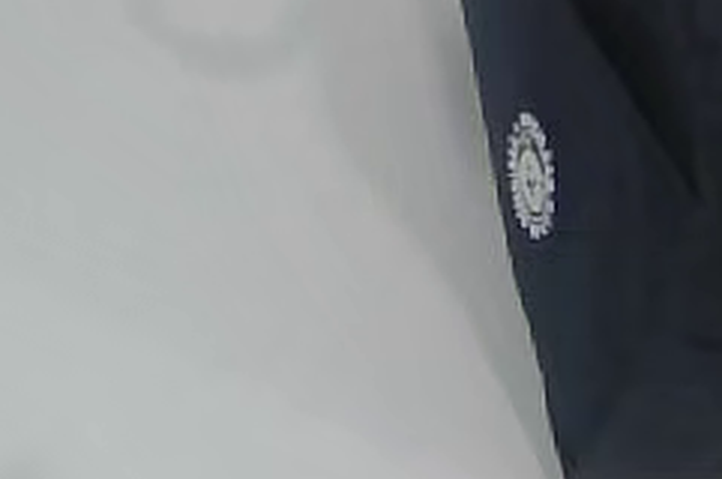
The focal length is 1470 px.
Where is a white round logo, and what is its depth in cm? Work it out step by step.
Location: (531, 157)
Edges: (522, 115), (542, 236)
Apparent size = sqrt((542 - 522)^2 + (236 - 115)^2) = 123 px
True size: about 3.3 cm
Depth = focal length * true size / apparent size = 1470 * 3.3 / 123 = 39.4 cm
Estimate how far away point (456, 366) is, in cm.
44.1
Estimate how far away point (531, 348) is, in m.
0.444
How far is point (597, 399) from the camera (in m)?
0.373
